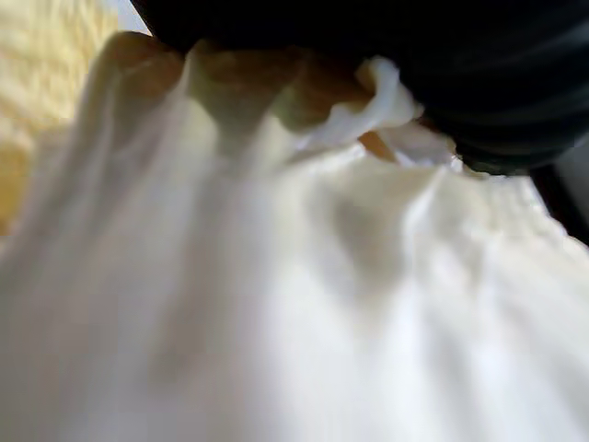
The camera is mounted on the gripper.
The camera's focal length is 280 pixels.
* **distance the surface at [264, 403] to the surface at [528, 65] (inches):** 6
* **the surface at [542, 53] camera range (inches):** 4
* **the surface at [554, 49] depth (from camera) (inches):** 4
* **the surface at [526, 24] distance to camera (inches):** 3
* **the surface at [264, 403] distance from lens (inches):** 4
